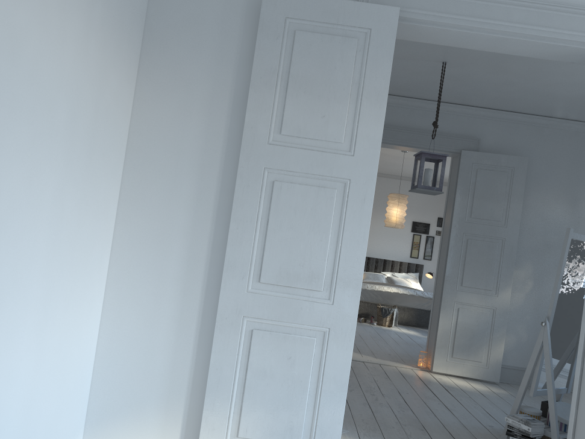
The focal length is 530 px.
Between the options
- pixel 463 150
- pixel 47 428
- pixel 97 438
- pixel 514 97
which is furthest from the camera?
pixel 463 150

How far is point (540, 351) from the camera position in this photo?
3.52 meters

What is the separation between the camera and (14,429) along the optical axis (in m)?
1.88

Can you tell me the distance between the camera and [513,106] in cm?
542

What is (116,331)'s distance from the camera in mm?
2611

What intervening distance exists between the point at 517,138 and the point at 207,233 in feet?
14.0

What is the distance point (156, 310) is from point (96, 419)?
1.98 ft

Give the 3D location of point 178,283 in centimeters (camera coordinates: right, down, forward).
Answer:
(-56, 31, 262)

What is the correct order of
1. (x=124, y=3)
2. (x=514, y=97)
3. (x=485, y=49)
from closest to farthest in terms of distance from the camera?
(x=124, y=3)
(x=485, y=49)
(x=514, y=97)

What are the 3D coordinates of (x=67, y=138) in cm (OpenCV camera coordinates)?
(-84, -30, 199)

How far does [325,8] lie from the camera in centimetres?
260

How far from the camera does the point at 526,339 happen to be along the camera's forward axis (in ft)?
18.4

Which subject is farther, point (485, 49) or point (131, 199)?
point (485, 49)

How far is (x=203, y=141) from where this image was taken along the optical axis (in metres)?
2.65

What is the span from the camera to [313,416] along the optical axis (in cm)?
253

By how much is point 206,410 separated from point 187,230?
34.3 inches

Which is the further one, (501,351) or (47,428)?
(501,351)

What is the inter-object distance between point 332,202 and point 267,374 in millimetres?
874

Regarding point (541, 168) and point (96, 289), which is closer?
point (96, 289)

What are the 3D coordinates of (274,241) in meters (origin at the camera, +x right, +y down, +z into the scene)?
(-0.09, 0.11, 2.56)

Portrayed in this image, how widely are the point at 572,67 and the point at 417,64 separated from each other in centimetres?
120

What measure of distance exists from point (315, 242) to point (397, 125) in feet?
11.4

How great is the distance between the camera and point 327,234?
2.56m
